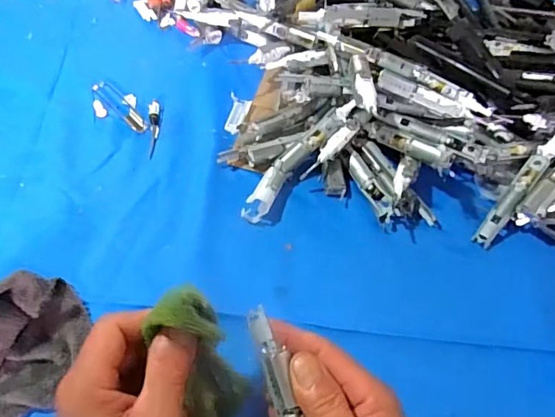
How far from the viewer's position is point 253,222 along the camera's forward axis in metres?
0.43

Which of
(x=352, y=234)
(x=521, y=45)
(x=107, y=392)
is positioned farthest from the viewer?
(x=521, y=45)

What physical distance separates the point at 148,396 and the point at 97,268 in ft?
0.53

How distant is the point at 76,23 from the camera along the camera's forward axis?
0.56 meters

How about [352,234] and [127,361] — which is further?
[352,234]

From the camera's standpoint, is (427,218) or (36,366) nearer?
(36,366)

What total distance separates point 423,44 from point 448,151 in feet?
0.48

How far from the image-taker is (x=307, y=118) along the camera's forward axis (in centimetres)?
49.1

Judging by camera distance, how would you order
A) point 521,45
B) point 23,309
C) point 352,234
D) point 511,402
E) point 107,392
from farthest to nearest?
point 521,45
point 352,234
point 511,402
point 23,309
point 107,392

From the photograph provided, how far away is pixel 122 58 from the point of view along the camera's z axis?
537mm

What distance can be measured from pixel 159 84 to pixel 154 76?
18mm

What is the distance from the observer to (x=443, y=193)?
1.553 feet

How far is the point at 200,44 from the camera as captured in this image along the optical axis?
1.821 ft

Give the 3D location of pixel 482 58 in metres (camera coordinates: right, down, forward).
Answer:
(0.196, -0.146, 0.476)

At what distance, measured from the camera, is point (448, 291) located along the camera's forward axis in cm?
41.6

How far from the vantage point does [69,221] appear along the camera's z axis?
40.5 cm

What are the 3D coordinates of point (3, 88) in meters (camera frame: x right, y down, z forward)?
(-0.299, -0.131, 0.476)

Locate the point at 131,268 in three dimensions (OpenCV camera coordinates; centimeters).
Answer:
(-12.7, 5.1, 39.0)

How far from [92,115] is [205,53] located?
0.16 meters

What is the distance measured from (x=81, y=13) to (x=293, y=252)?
422mm

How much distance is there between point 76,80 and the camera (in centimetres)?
50.5

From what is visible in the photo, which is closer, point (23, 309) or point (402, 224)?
point (23, 309)
